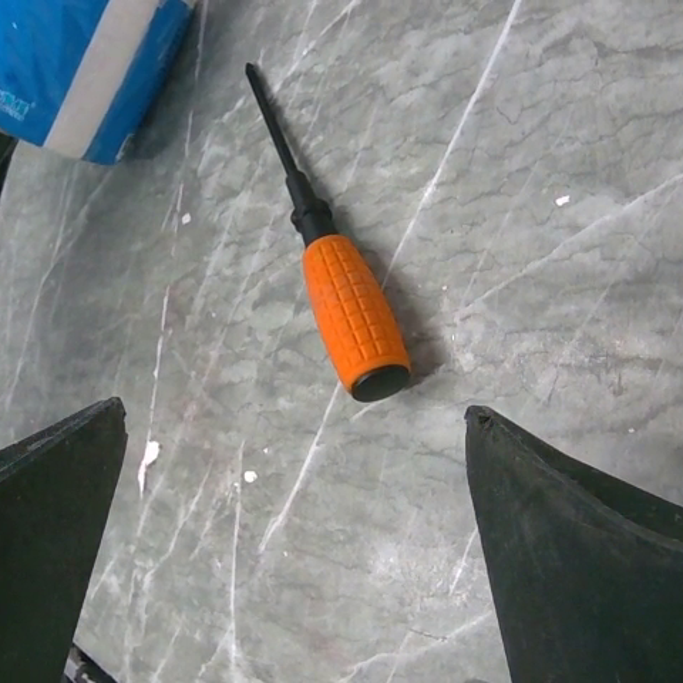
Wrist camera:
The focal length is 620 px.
Input: Does a leftward nudge carry the blue-wrapped roll away from the centre or toward the centre of the image?
Output: away from the centre
Input: Which direction, left or right, in the camera's frame, would you tell someone to slide the gripper so it sits level with the blue-wrapped roll side to side?
Output: left
